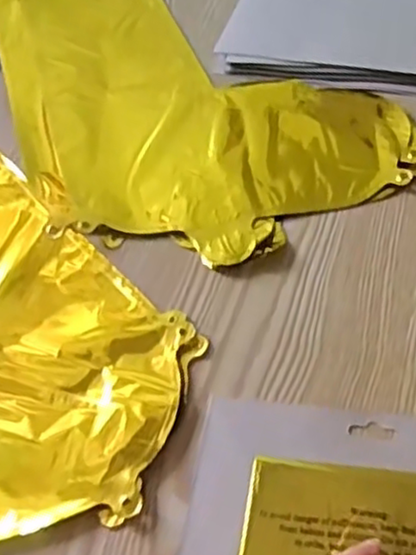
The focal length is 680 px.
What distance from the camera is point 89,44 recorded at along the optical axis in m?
0.64

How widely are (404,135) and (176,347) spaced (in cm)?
24.3

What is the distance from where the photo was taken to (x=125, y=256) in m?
0.50

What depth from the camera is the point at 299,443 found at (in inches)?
15.37

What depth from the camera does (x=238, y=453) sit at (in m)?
0.39

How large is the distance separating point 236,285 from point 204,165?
0.381ft

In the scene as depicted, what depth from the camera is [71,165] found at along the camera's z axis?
0.55m

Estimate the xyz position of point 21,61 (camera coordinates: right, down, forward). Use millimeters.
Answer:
(-169, -197, 627)

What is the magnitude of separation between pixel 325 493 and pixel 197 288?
0.541ft

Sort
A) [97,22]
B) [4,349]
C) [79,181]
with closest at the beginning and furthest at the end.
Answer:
1. [4,349]
2. [79,181]
3. [97,22]

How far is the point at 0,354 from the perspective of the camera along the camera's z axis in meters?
0.46

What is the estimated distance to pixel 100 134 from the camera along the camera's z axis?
22.48 inches

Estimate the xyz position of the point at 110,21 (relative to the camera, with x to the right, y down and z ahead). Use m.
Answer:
(-0.094, -0.249, 0.658)

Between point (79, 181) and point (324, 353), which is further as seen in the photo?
point (79, 181)

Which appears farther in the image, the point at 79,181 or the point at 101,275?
the point at 79,181

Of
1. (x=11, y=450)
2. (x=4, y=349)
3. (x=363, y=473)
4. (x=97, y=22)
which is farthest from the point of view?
(x=97, y=22)

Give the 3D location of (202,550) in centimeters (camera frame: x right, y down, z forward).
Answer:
(-0.2, 14.2, 36.6)

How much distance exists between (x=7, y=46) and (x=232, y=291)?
358 mm

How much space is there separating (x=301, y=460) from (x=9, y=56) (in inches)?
18.27

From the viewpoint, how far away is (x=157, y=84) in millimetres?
605

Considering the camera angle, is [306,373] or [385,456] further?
[306,373]

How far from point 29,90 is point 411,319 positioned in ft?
1.27

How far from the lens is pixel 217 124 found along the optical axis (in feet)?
1.82
